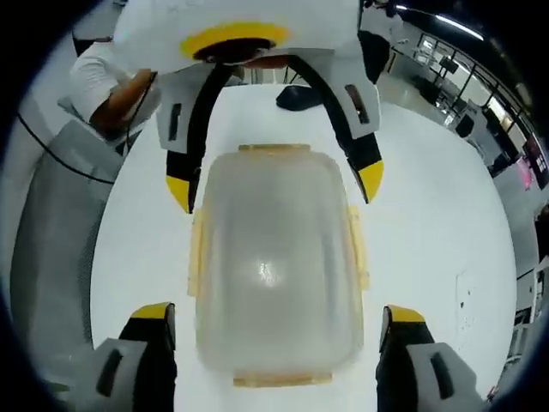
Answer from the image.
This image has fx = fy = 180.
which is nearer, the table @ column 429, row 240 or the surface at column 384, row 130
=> The table @ column 429, row 240.
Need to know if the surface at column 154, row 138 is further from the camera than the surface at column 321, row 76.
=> Yes.
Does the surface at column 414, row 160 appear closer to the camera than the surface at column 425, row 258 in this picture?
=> No.
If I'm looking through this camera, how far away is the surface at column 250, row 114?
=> Around 28.8 centimeters.
